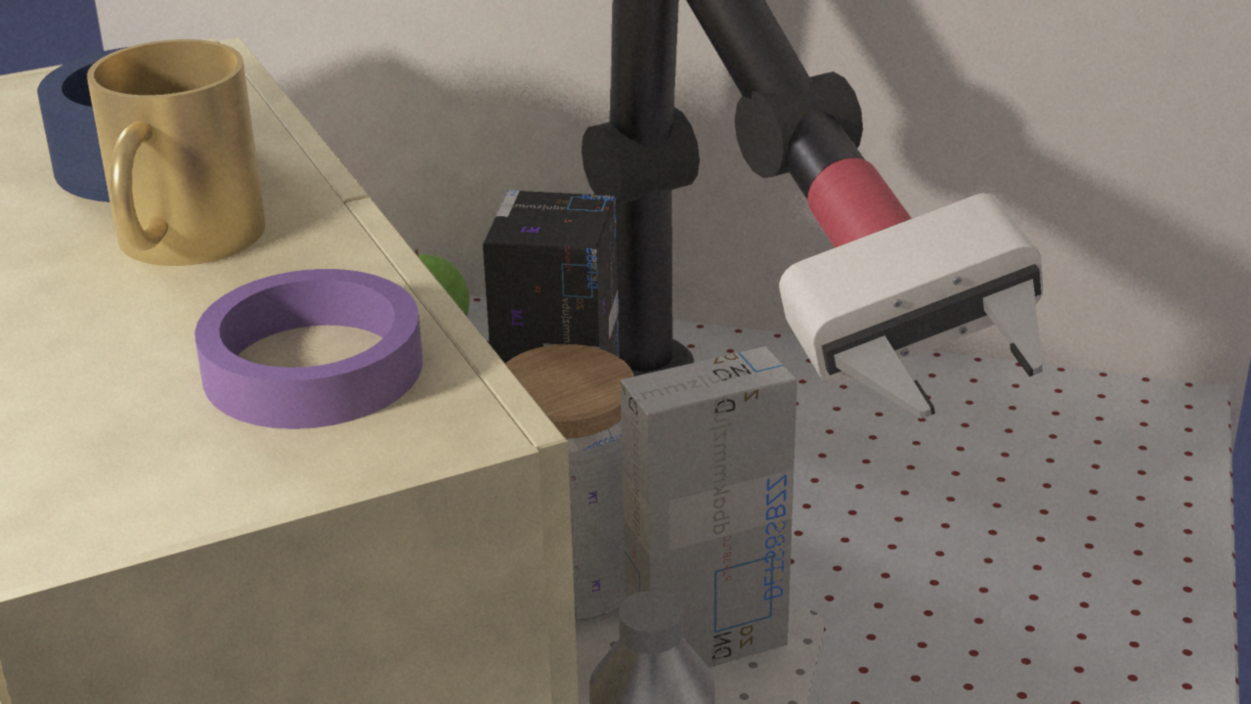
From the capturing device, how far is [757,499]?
38.57 inches

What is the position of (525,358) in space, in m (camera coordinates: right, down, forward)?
(-0.058, 0.004, 1.044)

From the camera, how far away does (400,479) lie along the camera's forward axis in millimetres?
729

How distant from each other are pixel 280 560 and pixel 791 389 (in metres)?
0.332

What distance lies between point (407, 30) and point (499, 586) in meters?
0.638

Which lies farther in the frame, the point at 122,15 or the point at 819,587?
the point at 122,15

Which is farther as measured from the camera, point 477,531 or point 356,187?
point 356,187

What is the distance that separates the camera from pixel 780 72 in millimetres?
1078

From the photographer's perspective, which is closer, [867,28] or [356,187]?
[356,187]

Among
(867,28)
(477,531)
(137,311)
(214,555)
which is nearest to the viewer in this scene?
(214,555)

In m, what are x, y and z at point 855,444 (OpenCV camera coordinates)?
(0.155, 0.062, 1.223)

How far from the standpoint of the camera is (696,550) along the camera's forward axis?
981mm

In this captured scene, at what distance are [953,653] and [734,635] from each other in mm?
128

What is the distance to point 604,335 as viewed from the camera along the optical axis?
1.088m

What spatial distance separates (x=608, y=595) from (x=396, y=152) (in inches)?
17.73

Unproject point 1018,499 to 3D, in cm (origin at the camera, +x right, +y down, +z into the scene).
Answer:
(25.3, 9.5, 116.6)

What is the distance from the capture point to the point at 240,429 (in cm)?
76.3

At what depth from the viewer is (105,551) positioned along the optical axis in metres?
0.692

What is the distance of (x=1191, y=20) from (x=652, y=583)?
0.513 m

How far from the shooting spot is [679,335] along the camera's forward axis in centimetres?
135.0

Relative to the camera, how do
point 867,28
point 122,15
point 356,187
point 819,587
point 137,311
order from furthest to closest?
point 122,15 > point 867,28 > point 819,587 > point 356,187 > point 137,311

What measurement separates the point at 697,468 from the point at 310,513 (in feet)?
0.958

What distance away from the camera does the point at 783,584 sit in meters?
1.018
